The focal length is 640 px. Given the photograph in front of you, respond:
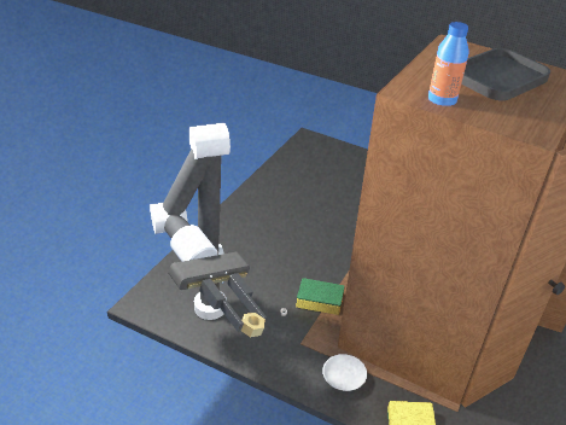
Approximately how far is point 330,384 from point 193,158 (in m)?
0.582

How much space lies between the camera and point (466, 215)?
1.127 m

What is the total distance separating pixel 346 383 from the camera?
143.0 centimetres

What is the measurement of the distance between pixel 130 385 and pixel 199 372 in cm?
24.5

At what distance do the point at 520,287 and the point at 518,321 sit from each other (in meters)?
0.126

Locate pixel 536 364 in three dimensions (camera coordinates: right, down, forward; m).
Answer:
(0.614, 0.367, 1.501)

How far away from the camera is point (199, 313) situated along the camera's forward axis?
5.130 feet

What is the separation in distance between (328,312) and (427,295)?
1.232 feet

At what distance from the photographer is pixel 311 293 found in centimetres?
159.9

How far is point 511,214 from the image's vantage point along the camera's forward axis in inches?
42.41

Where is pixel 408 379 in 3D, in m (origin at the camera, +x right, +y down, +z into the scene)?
(0.289, 0.385, 1.444)

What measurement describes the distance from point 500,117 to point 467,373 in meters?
0.577

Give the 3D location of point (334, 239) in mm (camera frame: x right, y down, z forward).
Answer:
(150, 79, 1829)

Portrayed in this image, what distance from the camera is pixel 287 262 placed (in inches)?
68.69

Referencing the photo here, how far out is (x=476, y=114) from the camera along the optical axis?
1.063 metres

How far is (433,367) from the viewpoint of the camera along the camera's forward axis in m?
1.379

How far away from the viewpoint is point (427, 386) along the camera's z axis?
4.667 feet
